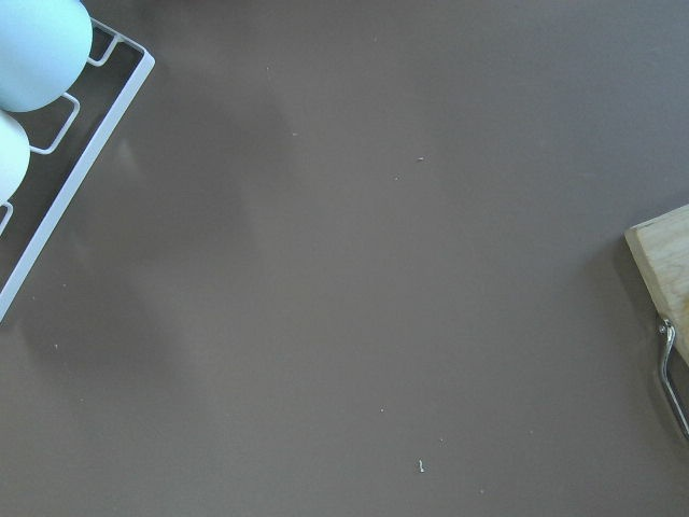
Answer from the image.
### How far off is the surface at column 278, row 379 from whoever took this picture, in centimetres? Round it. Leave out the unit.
33

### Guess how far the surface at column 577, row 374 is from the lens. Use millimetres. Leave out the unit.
327

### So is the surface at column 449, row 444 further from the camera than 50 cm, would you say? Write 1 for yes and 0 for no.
0

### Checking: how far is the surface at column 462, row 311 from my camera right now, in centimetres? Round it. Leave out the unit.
33

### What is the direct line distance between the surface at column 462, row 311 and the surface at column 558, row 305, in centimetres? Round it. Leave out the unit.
6

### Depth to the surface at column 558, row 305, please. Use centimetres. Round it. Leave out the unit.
33

